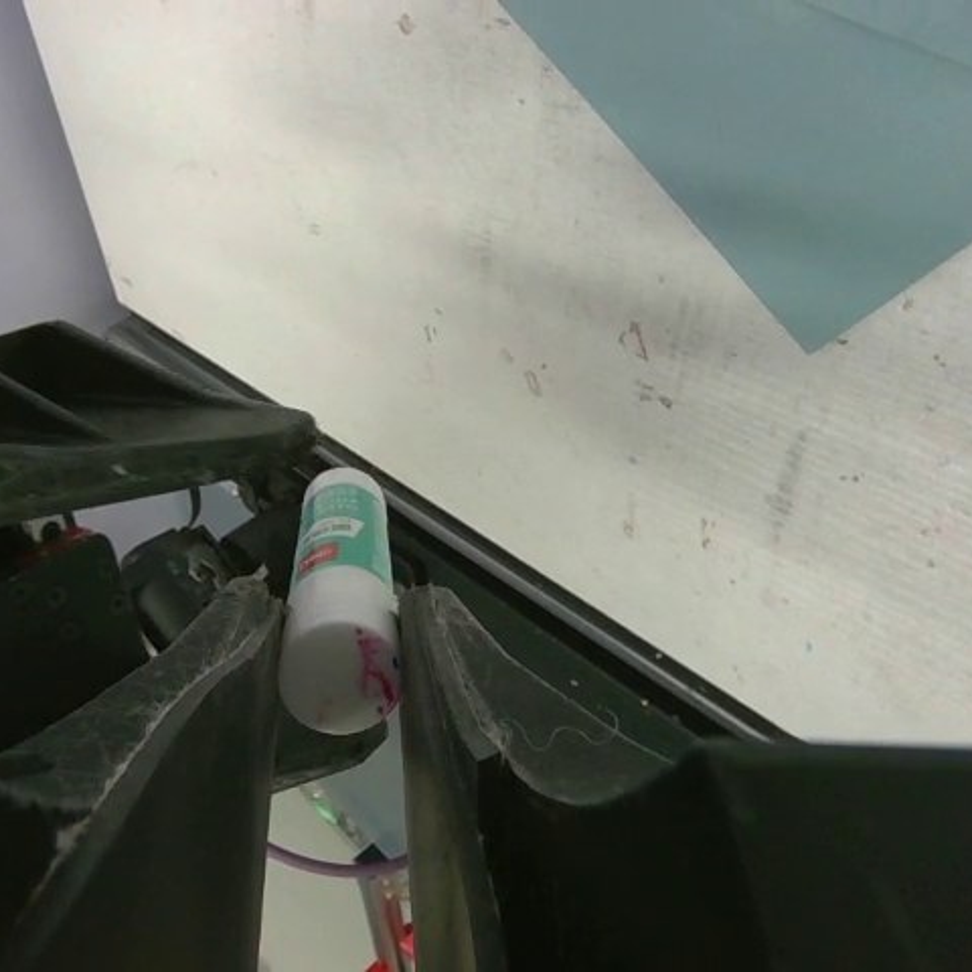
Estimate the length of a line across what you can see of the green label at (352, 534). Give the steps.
Physical size ~ 1.5 cm
Endpoints: (300, 532), (385, 536)
Size in the image = sqrt((385 - 300)**2 + (536 - 532)**2) = 85 px
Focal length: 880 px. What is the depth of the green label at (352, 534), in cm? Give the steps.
Depth = focal length * physical size / size in the image = 880 * 1.5 / 85 = 15.5 cm
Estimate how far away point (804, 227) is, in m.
0.24
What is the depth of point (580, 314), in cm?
32.5
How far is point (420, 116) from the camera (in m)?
0.34
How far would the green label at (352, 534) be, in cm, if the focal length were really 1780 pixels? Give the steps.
Depth = focal length * physical size / size in the image = 1780 * 1.5 / 85 = 31.4 cm
